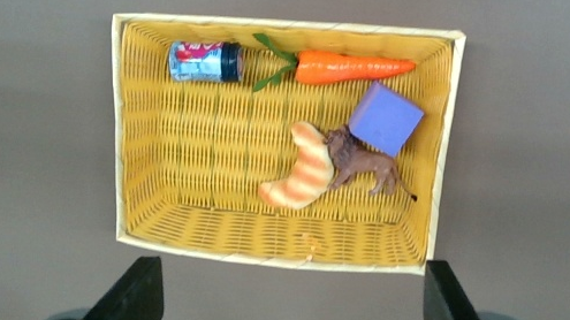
Lateral shift needed to align the end effector with the yellow basket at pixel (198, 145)? (Unit: inches) left by 6.0 in
Check the wrist cam and decide if the hand goes up or down to aim at the toy carrot. up
Along the tool's pointing axis, how far past the tip is the yellow basket? (Unit: inches) about 16.2 in
In the approach direction, what's the distance between the fingertips and the toy carrot? (Unit: inches) about 14.4 in
